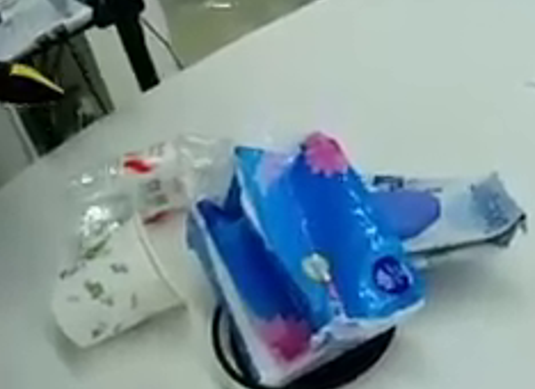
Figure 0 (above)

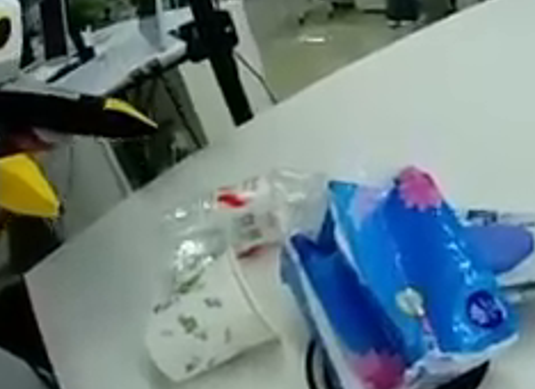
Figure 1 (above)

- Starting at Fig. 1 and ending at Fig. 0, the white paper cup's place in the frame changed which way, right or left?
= left
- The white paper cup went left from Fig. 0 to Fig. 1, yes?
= no
